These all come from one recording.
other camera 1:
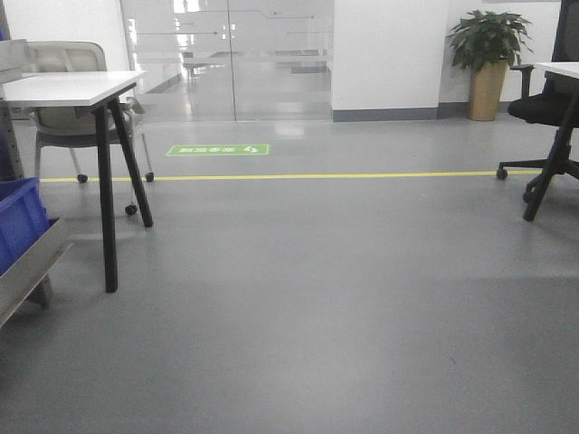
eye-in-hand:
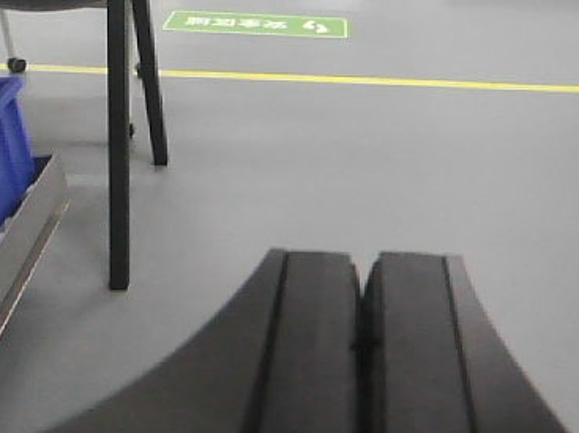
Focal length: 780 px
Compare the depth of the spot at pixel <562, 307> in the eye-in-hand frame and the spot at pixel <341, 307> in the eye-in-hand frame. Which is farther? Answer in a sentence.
The spot at pixel <562, 307> in the eye-in-hand frame, it's more distant.
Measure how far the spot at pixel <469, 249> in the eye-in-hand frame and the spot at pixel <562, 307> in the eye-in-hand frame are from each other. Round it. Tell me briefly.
Roughly 1 foot.
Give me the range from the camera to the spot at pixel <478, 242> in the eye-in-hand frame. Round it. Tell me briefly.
Around 6 feet.
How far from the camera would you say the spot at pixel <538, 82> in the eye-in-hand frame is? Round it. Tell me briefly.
9 feet.
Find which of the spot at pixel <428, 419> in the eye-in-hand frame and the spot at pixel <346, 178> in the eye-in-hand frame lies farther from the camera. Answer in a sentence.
I think the spot at pixel <346, 178> in the eye-in-hand frame.
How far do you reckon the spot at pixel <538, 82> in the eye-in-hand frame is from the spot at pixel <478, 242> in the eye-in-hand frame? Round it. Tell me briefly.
Looks like 4 feet.
